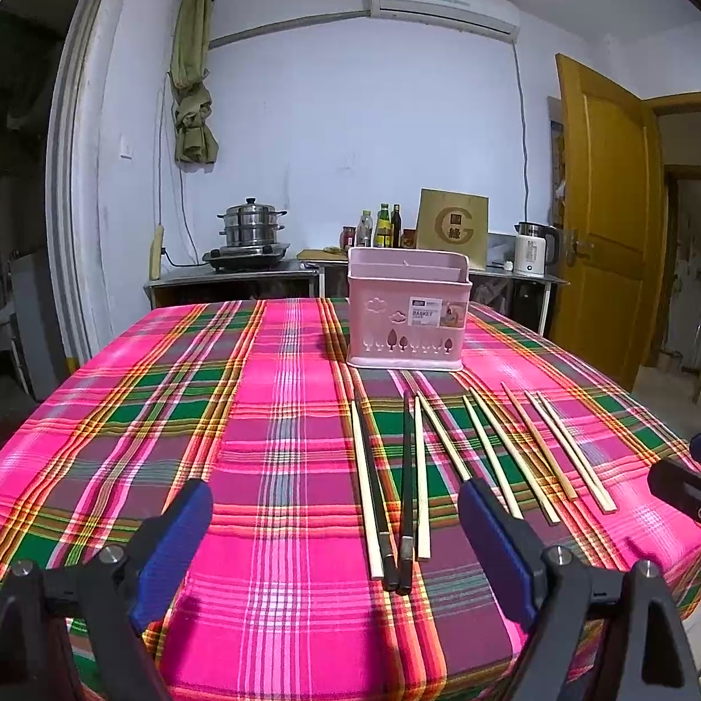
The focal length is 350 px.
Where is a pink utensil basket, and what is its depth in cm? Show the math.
Location: (406, 311)
Edges: (348, 306), (467, 311)
Span in pixels = sqrt((467 - 348)^2 + (311 - 306)^2) = 119 px
Real span: about 14.0 cm
Depth = focal length * real span / span in pixels = 350 * 14.0 / 119 = 41.2 cm
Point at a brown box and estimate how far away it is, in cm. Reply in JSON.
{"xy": [452, 228], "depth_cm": 121.0}
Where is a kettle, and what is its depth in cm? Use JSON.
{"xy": [534, 251], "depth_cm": 121.6}
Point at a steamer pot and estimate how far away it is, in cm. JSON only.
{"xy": [253, 219], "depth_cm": 133.0}
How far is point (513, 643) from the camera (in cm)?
12.2
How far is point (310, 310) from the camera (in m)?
0.67
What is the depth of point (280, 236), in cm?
164.5
